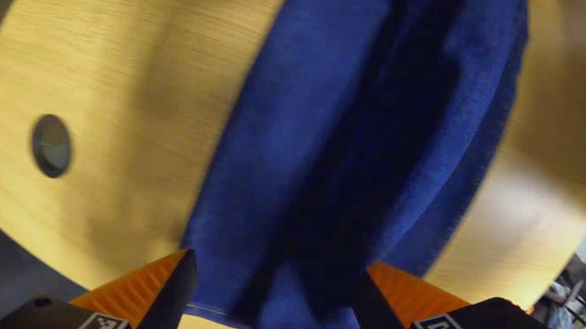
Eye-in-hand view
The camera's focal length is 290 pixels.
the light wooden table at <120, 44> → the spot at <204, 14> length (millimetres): 60
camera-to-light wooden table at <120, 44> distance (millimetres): 140
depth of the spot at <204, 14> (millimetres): 138
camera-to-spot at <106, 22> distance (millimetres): 135
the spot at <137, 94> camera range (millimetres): 150
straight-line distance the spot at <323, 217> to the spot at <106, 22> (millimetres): 198
